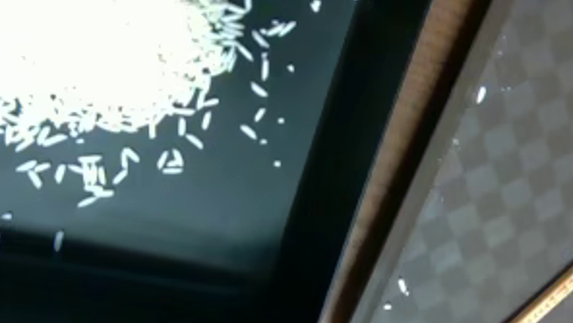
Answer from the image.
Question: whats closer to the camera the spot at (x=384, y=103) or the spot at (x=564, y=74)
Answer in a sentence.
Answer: Looking at the spot at (x=384, y=103) and the spot at (x=564, y=74), the camera sits closer to the spot at (x=384, y=103).

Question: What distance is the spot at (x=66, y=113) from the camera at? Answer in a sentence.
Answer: The spot at (x=66, y=113) sits 8.5 inches from the camera.

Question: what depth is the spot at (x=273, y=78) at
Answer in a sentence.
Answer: The spot at (x=273, y=78) sits 8.8 inches from the camera.

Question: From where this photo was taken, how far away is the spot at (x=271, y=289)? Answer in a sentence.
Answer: The spot at (x=271, y=289) lies at roughly 9.5 inches from the camera.

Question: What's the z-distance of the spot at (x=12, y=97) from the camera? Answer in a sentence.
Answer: Measured from the camera, the spot at (x=12, y=97) is 8.4 inches away.

